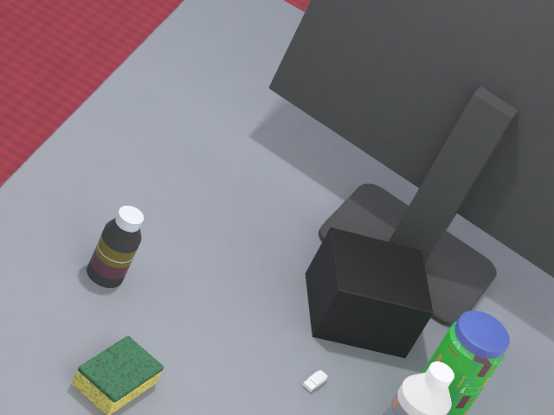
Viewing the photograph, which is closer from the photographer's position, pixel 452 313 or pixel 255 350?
pixel 255 350

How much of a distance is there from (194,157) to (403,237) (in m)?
0.293

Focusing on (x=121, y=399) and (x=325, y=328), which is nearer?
(x=121, y=399)

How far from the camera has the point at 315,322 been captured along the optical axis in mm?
2132

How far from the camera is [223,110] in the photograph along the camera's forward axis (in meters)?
2.407

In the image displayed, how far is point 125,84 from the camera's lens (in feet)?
7.763

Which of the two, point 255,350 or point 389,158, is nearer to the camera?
point 255,350

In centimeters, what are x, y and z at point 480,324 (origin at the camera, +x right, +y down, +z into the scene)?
(23.4, 13.5, 202.0)

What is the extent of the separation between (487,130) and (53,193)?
53.6 centimetres

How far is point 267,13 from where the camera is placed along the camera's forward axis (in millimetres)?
2630

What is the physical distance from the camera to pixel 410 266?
2166 millimetres

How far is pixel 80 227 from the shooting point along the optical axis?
6.953 ft

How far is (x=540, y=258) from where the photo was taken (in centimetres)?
222.7

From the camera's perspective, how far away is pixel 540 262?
222.9 cm

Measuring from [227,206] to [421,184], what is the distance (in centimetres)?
25.1

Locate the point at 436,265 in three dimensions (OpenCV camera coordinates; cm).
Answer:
(21.0, 7.7, 231.3)

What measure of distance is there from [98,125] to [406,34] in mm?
419
